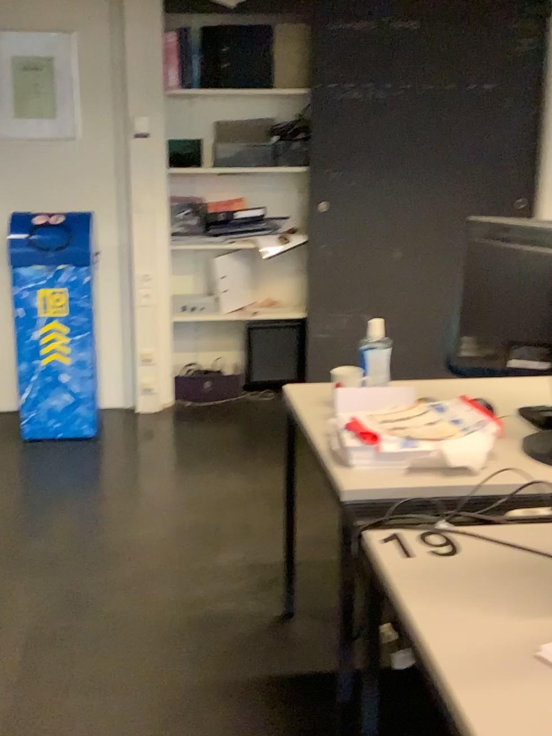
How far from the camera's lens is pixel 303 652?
265cm

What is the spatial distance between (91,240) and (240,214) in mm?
823

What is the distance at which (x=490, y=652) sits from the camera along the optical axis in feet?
4.41

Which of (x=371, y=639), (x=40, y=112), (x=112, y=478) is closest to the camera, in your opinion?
(x=371, y=639)

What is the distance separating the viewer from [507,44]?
4.70m

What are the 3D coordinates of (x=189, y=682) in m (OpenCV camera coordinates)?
(-0.24, 0.85, 2.49)

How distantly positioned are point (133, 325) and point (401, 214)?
154 centimetres

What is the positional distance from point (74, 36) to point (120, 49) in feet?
0.81

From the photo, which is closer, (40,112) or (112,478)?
(112,478)

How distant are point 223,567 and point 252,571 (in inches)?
4.2

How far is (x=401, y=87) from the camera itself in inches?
184

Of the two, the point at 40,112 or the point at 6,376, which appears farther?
the point at 6,376

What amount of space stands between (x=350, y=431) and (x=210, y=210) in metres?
2.88

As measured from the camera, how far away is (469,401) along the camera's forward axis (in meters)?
2.29

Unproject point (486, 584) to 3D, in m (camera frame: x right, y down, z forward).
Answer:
(0.35, 0.36, 1.54)

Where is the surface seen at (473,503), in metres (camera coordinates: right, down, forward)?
(0.41, 0.28, 1.91)

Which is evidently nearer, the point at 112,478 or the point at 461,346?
the point at 461,346

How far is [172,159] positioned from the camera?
480 centimetres

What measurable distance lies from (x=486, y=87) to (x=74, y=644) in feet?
11.5

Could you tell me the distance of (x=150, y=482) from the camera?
3.86 m

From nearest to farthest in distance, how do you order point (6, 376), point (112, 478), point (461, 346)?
point (461, 346), point (112, 478), point (6, 376)

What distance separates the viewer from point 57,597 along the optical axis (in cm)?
291

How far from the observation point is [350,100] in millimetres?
4637
